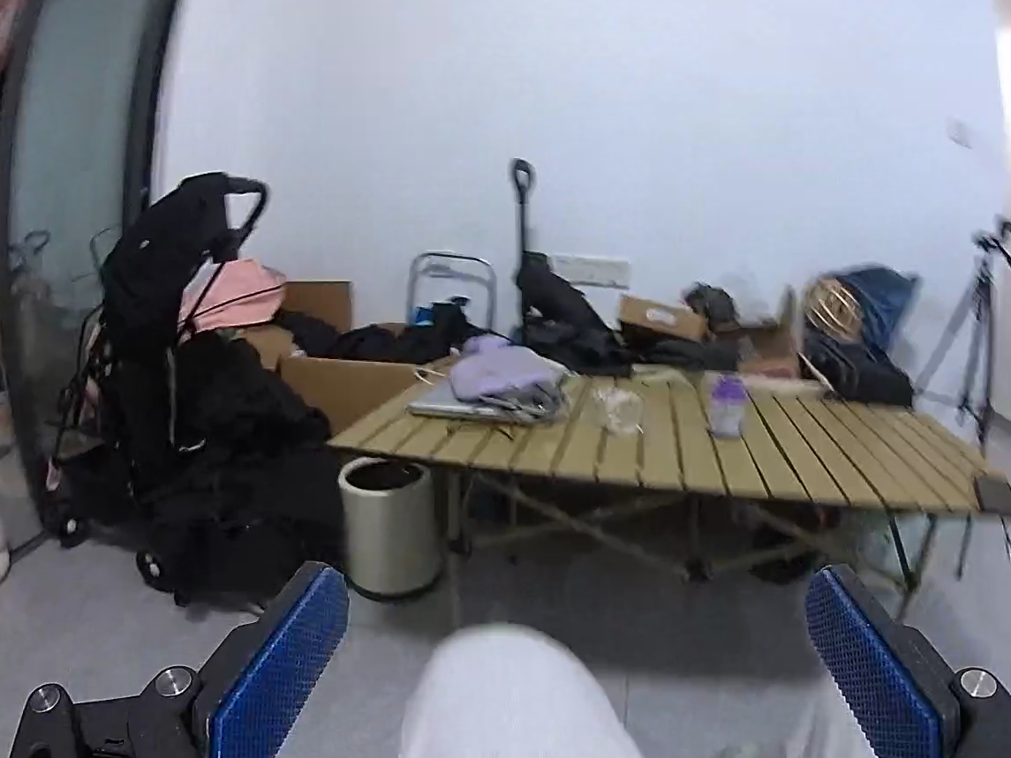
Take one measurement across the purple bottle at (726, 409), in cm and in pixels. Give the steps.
Actual size ≈ 10.6 cm
Endpoints: (726, 437), (728, 374)
Size in the image = sqrt((728 - 726)^2 + (437 - 374)^2) = 63 px
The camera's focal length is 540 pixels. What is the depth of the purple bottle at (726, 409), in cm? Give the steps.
Distance = focal length * actual size / size in the image = 540 * 10.6 / 63 = 90.9 cm
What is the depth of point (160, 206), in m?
0.772
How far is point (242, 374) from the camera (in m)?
1.041
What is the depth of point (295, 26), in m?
1.474
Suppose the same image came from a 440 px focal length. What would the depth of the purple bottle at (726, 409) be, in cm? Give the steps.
Distance = focal length * actual size / size in the image = 440 * 10.6 / 63 = 74.0 cm
